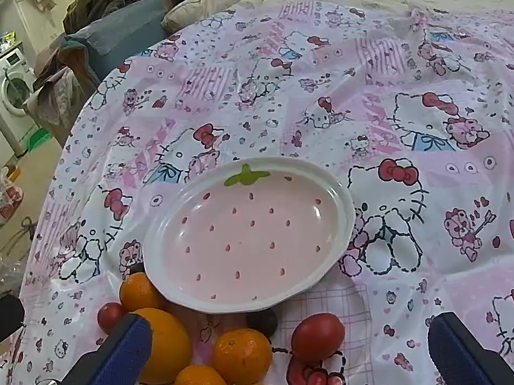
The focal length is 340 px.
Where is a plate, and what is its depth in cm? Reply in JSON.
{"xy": [249, 240], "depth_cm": 32.3}
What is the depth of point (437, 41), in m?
0.522
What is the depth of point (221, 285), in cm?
28.5
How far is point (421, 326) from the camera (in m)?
0.221
